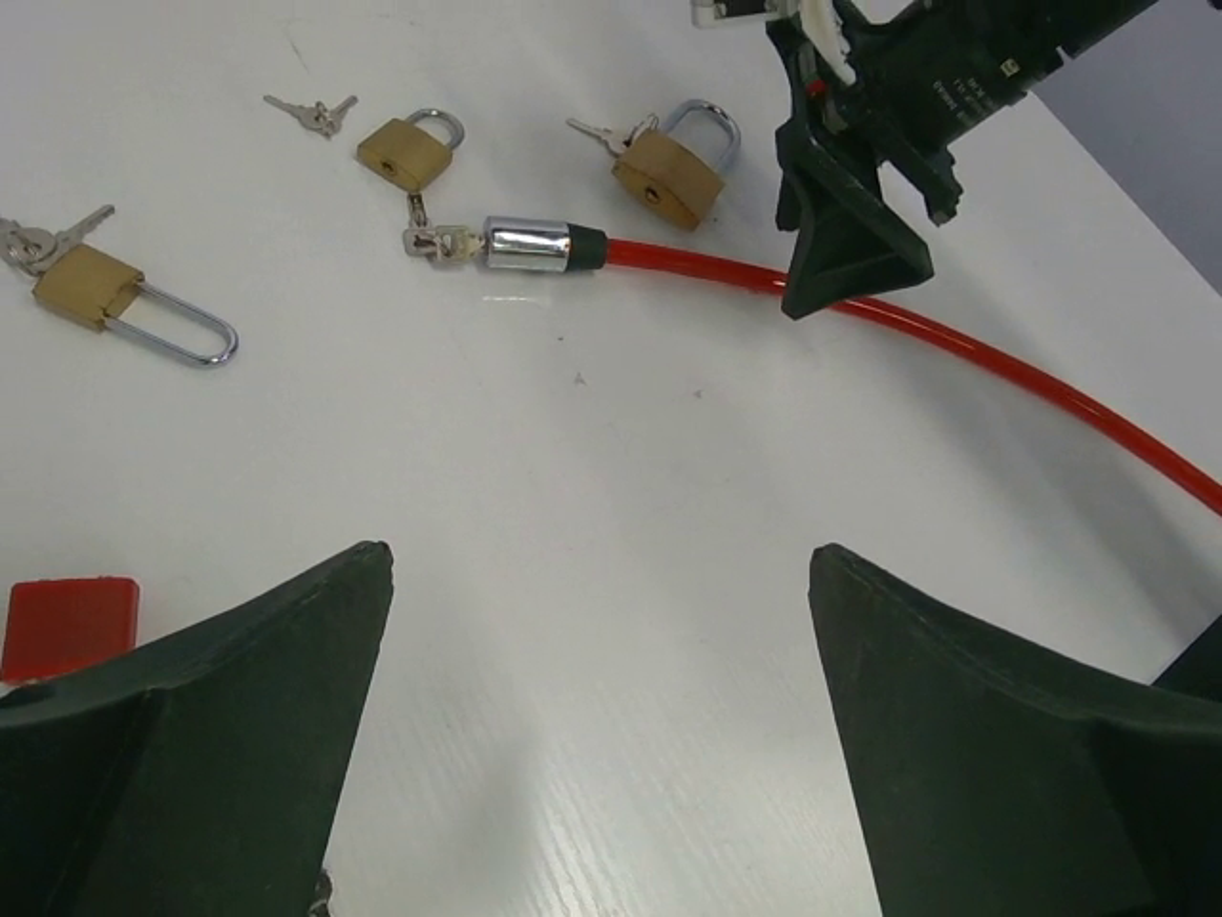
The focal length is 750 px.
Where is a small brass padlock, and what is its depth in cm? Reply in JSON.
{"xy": [659, 170], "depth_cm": 41.1}
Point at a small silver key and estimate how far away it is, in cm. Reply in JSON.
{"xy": [319, 119], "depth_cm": 37.7}
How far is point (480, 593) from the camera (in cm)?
29.5
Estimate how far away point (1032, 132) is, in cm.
59.6
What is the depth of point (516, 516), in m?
0.314
